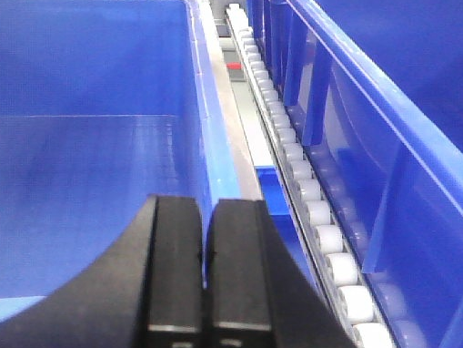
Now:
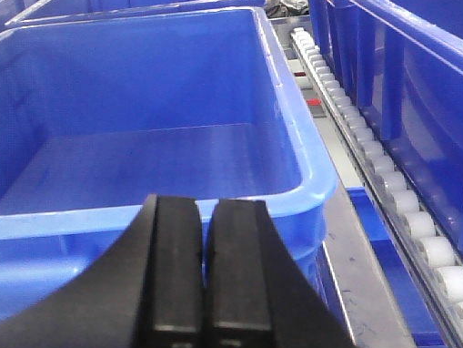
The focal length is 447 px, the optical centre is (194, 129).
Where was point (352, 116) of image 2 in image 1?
[278, 113]
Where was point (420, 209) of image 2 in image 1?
[331, 222]
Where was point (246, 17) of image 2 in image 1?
[179, 8]
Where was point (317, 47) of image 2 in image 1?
[251, 29]
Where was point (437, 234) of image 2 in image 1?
[344, 250]
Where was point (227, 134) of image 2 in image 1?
[153, 126]
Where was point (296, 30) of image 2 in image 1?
[231, 6]
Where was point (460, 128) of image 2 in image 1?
[376, 160]
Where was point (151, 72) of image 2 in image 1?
[73, 55]
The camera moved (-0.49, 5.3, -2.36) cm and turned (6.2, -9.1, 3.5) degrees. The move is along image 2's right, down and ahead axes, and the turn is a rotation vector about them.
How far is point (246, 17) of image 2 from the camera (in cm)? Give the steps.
Match in image 1: (179, 8)
Lens distortion: small
Corrected for the turn = (179, 8) rotated by (-6.2, 9.1, -3.5) degrees = (244, 57)
Shift in y = 57 - 17 = 40 px
Pixels from centre = 57 - 129 = -72 px
Depth = (focal length * move down - pixels from centre * move ahead) / shift = (447 * 5.3 - (-72) * (-2.36)) / 40 = (2369.1 - 169.92) / 40 = 2199.18 / 40 = 55.0 cm
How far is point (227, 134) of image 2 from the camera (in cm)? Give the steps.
Match in image 1: (153, 126)
Lens distortion: small
Corrected for the turn = (153, 126) rotated by (-6.2, 9.1, -3.5) degrees = (226, 175)
Shift in y = 175 - 134 = 41 px
Pixels from centre = 175 - 129 = 46 px
Depth = (focal length * move down - pixels from centre * move ahead) / shift = (447 * 5.3 - 46 * (-2.36)) / 41 = (2369.1 - (-108.56)) / 41 = 2477.66 / 41 = 60.4 cm
